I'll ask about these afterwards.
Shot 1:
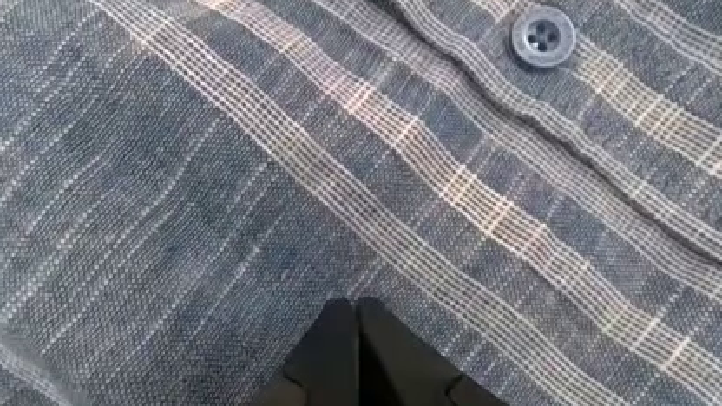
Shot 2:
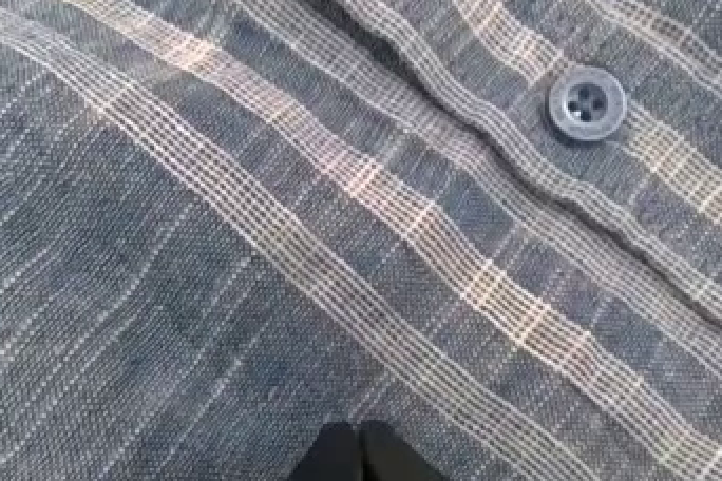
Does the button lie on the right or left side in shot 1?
right

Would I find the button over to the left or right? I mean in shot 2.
right

